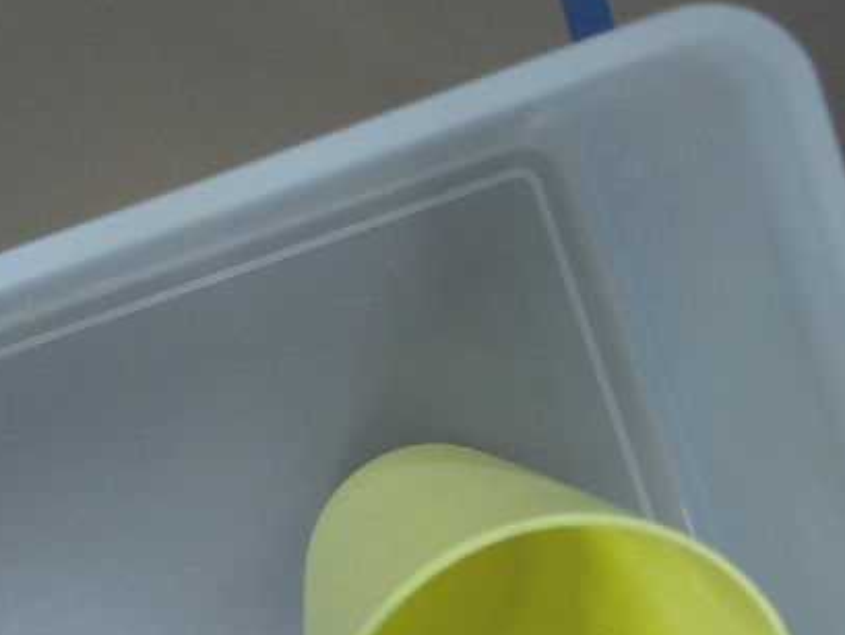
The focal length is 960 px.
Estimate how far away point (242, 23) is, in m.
0.225
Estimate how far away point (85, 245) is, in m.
0.127
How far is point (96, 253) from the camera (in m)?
0.127
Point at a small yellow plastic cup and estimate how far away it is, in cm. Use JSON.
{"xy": [552, 615], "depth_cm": 21.0}
